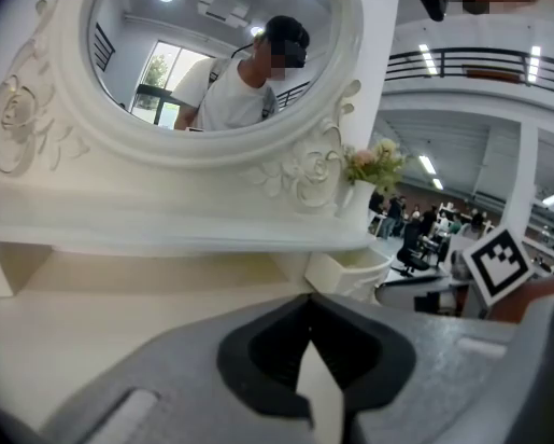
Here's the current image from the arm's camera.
Q: Let me know the depth of the spot at (235, 127).
A: approx. 9.1 in
Q: How far from the camera would you say the spot at (286, 248) is?
A: approx. 7.1 in
Q: Tell me how far into the scene the spot at (351, 156) sits, measured from the camera.
A: approx. 13.7 in
Q: Now determine: the spot at (157, 263) or the spot at (306, 155), which is farther from the camera?
A: the spot at (306, 155)
Q: Which of the spot at (155, 249) and the spot at (258, 108) is at the front, depth-wise?
A: the spot at (155, 249)
Q: What's the 3D distance the spot at (155, 249) to the spot at (286, 248)?
A: approx. 5.0 in
Q: Between the spot at (351, 156) and the spot at (306, 155), how far is it?
A: approx. 5.8 in
